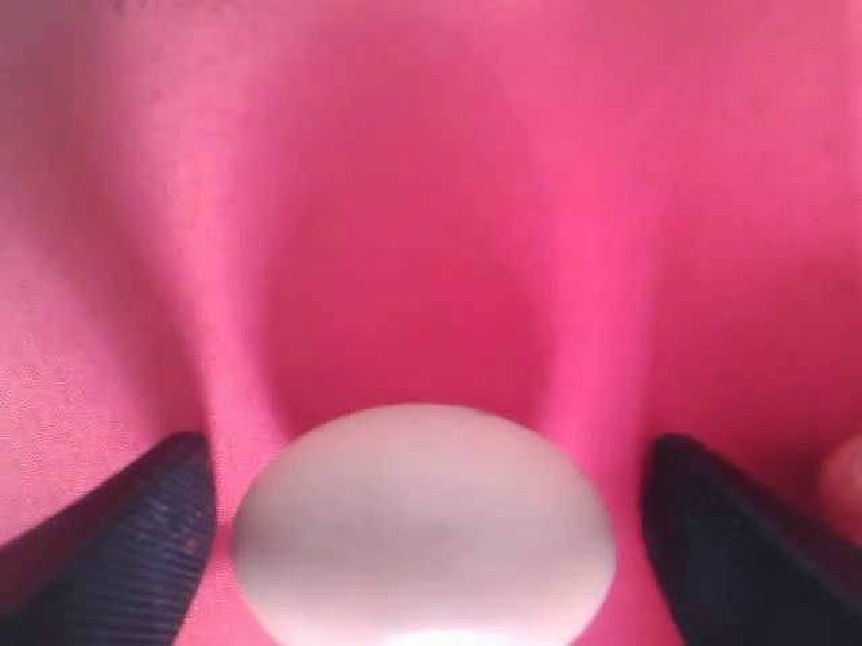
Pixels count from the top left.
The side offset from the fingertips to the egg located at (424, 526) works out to 2 mm left.
